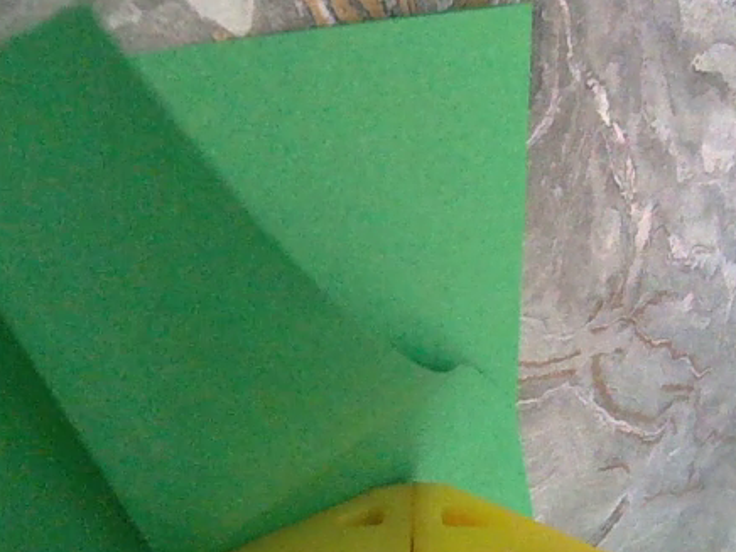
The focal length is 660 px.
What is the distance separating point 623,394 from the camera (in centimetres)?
13.9

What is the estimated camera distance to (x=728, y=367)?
0.185 m

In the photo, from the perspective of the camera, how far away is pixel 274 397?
7.1cm

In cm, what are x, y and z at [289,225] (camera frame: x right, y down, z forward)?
(-0.8, -0.5, 6.8)

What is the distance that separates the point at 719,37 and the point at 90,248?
0.128 metres

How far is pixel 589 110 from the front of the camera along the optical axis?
0.339ft

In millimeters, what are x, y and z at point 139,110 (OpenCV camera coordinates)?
(-19, -14, 55)

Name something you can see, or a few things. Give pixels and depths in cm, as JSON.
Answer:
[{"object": "marbled bench", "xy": [694, 205], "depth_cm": 14.1}, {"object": "green paper", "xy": [272, 205], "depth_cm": 6.6}]

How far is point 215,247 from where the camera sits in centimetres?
6.2

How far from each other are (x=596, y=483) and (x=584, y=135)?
7.8 centimetres

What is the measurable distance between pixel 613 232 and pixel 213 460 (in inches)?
3.24

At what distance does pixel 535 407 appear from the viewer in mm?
114

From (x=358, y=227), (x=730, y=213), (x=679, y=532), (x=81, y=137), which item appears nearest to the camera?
(x=81, y=137)

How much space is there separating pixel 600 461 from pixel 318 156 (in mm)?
103

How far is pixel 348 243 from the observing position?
7.3 centimetres

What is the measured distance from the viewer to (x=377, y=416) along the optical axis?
0.082 m

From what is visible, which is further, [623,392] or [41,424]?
[623,392]

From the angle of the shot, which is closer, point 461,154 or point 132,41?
point 132,41
